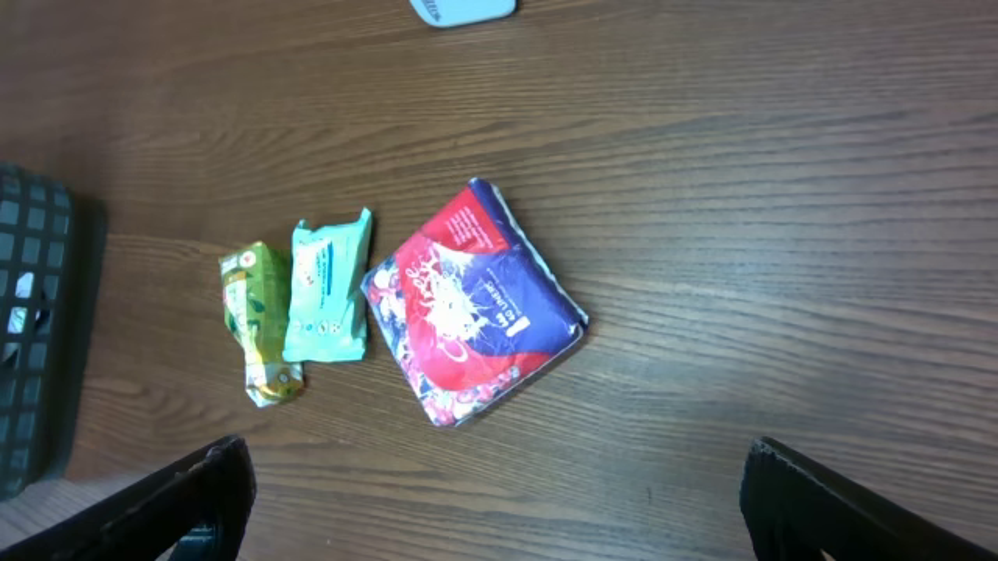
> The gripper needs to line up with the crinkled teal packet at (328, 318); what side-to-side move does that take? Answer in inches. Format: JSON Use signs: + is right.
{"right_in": -5.6}
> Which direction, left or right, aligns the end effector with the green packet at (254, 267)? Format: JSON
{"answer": "left"}
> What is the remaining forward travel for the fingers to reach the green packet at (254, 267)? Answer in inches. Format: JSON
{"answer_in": 13.3}
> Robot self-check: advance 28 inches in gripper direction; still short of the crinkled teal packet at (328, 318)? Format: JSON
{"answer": false}
